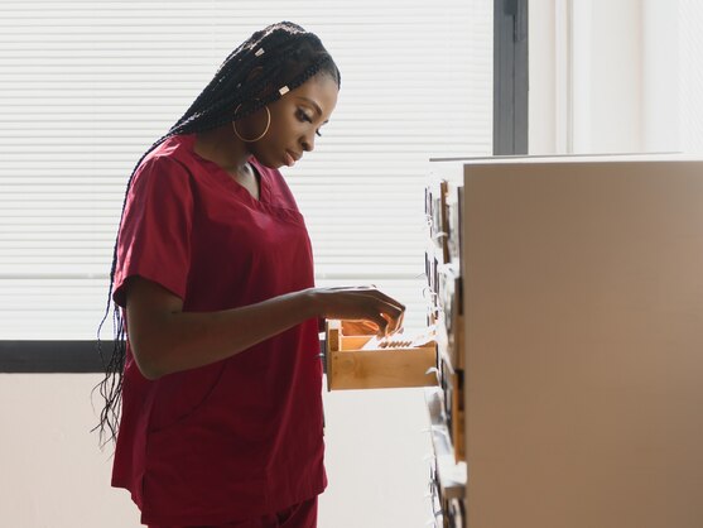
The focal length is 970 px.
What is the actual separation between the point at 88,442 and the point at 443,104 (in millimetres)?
1125

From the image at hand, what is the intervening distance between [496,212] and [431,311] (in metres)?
0.58

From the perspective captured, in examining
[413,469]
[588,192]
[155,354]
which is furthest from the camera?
[413,469]

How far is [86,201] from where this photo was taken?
2247 millimetres

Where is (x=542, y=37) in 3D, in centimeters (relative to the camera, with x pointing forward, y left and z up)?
(221, -43, 52)

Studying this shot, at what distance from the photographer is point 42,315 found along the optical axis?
2.28 meters

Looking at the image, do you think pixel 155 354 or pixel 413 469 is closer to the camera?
pixel 155 354

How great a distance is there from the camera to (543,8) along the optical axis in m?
2.21

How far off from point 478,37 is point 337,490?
1.09 m

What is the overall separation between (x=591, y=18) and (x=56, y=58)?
1.20 metres

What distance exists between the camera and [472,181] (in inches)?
37.6

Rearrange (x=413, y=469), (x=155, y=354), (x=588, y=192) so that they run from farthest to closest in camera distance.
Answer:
(x=413, y=469)
(x=155, y=354)
(x=588, y=192)

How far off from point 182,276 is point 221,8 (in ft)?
3.96

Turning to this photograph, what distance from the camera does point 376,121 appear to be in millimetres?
2240

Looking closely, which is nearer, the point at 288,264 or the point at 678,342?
the point at 678,342

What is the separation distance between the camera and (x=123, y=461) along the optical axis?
4.36 feet

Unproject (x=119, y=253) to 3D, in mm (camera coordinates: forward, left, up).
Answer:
(1209, 292, 13)

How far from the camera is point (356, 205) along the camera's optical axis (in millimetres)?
2251

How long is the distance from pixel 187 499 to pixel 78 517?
3.43 ft

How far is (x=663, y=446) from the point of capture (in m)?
0.99

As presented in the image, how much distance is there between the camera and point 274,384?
51.5 inches

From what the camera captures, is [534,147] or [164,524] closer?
[164,524]

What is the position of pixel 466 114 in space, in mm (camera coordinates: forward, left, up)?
(2249, -266, 347)
